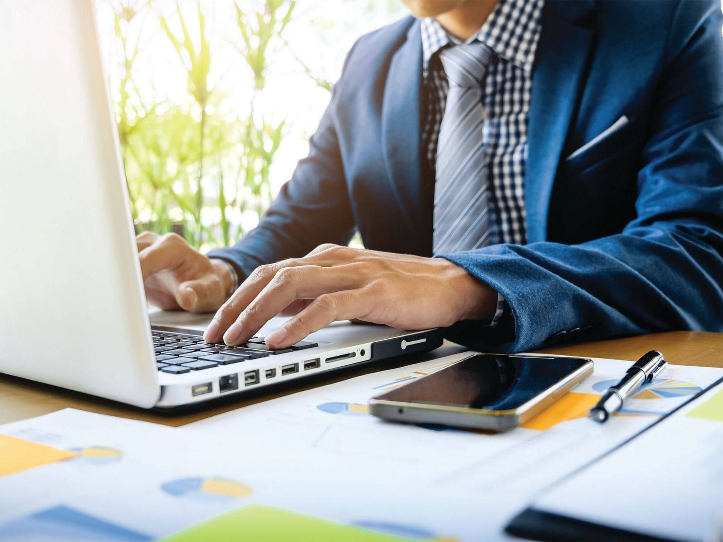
- measured depth of the silver pen: 460 mm
- the smartphone depth estimate: 459 mm
- viewer distance to point (118,369): 453 mm
- viewer distance to point (550,271): 630 mm
- depth at point (37,315): 488 mm
- depth of the laptop keyboard: 522 mm
- point (91,137) observed depth: 414 mm
